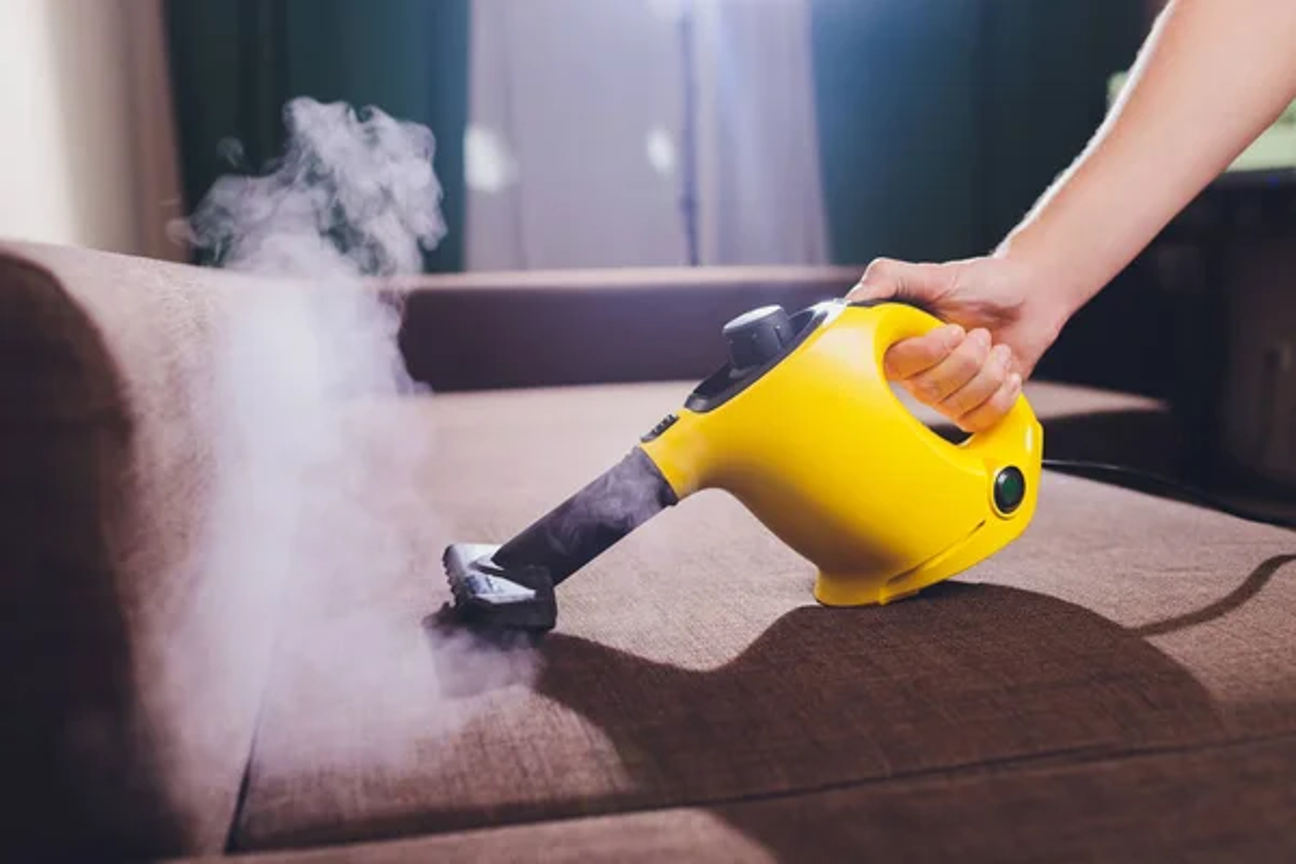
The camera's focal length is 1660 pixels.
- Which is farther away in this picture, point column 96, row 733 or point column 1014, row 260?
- Point column 1014, row 260.
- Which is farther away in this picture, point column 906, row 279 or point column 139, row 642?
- Point column 906, row 279.
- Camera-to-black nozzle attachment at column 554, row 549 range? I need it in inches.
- 41.9in.
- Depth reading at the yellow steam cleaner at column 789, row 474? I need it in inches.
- 41.5in.
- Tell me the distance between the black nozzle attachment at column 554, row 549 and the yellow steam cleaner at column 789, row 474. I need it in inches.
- 6.2in.
